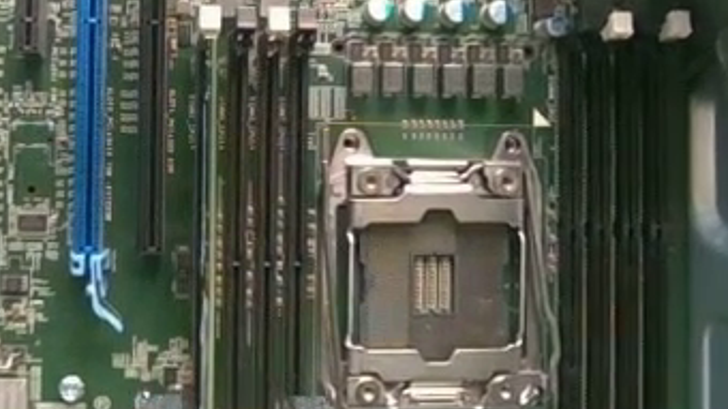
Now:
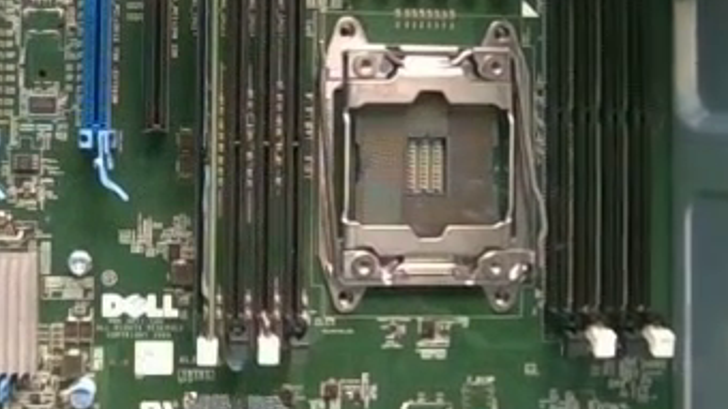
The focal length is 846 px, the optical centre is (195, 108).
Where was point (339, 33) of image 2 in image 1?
[343, 145]
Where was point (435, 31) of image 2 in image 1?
[443, 142]
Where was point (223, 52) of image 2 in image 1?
[222, 167]
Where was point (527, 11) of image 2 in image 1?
[539, 120]
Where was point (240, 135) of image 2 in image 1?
[240, 255]
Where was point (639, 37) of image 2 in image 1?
[655, 147]
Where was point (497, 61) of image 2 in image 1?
[508, 175]
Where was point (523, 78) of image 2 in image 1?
[535, 191]
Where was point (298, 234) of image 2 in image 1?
[300, 358]
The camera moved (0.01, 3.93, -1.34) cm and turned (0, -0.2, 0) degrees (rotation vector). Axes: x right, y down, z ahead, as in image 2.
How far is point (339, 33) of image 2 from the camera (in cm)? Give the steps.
Match in image 1: (343, 145)
Lens distortion: small
Corrected for the turn = (343, 145) rotated by (0, 0.2, 0) degrees = (346, 145)
Parallax in y = 145 − 33 = 112 px
Pixels from centre = 145 − 108 = 37 px
Depth = (focal length × move down − pixels from centre × move ahead) ÷ parallax = (846 × 3.93 − 37 × (-1.34)) ÷ 112 = (3324.78 − (-49.58)) ÷ 112 = 3374.36 ÷ 112 = 30.1 cm
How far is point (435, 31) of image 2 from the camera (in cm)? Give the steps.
Match in image 1: (443, 142)
Lens distortion: small
Corrected for the turn = (443, 142) rotated by (0, 0.2, 0) degrees = (446, 142)
Parallax in y = 142 − 31 = 111 px
Pixels from centre = 142 − 108 = 34 px
Depth = (focal length × move down − pixels from centre × move ahead) ÷ parallax = (846 × 3.93 − 34 × (-1.34)) ÷ 111 = (3324.78 − (-45.56)) ÷ 111 = 3370.34 ÷ 111 = 30.4 cm
